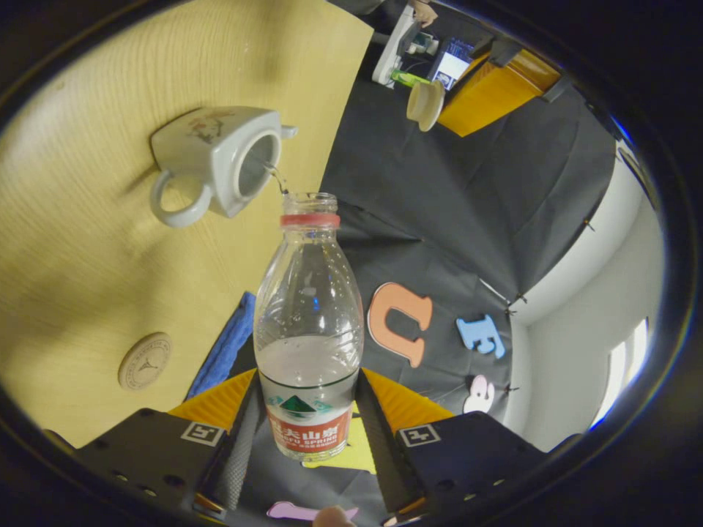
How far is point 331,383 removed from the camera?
10.2 cm

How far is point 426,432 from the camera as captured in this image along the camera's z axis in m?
0.06

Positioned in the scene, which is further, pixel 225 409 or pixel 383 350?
pixel 383 350

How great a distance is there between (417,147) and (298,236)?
38.81 inches

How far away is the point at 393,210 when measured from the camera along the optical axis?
3.662 feet

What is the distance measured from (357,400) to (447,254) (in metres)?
1.26

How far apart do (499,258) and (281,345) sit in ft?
4.70

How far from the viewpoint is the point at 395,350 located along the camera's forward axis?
0.77m

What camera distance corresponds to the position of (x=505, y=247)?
3.701ft

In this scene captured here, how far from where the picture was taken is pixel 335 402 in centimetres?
10.5

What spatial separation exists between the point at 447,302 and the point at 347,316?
1079 mm

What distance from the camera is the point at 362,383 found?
0.12 metres

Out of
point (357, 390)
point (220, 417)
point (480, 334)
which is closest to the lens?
point (220, 417)

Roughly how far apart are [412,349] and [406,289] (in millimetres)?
285

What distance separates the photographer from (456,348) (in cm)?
92.0

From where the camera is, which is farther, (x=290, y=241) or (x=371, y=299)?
(x=371, y=299)

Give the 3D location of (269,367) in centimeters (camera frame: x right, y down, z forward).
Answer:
(-3.9, 5.9, 10.0)

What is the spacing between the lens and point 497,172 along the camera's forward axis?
99.4cm

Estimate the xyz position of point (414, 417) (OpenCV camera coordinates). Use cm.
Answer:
(3.2, 7.6, 8.0)

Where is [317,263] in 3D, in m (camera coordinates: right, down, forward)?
(-0.015, 0.000, 0.105)

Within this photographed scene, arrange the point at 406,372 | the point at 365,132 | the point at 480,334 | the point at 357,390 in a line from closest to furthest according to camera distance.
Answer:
the point at 357,390 → the point at 406,372 → the point at 365,132 → the point at 480,334

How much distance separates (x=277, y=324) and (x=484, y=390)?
123.4cm

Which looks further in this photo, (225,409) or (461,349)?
(461,349)
